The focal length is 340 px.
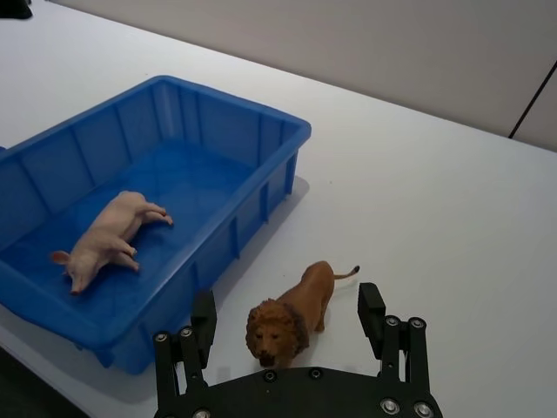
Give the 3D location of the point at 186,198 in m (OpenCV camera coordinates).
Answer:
(-0.087, -0.010, 0.331)

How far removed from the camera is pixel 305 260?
293mm

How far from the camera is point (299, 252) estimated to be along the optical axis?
29.8 cm

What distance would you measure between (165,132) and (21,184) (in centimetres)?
15.8

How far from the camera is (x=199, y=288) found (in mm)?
244

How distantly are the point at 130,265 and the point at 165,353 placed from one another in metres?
0.147

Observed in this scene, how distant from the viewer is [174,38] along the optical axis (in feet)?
2.030

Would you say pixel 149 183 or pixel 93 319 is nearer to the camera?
pixel 93 319

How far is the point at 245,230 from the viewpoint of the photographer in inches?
11.18

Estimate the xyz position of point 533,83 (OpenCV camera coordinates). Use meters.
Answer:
(0.314, -0.155, 0.416)

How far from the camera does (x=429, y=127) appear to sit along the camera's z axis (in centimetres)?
45.9

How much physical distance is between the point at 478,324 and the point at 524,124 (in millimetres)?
323

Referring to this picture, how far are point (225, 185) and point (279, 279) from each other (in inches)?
4.74

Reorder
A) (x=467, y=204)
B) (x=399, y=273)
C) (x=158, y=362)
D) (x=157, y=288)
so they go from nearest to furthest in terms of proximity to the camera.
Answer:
1. (x=158, y=362)
2. (x=157, y=288)
3. (x=399, y=273)
4. (x=467, y=204)

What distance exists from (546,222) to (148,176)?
0.407 meters

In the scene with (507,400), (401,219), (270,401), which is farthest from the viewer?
(401,219)

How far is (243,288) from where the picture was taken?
26.9cm

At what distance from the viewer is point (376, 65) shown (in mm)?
491

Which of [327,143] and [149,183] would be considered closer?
[149,183]

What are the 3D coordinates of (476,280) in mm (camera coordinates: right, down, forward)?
(170, 61, 290)

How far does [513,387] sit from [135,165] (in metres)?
0.373

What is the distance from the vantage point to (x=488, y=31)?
40.5 centimetres

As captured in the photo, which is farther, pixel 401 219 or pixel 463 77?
pixel 463 77
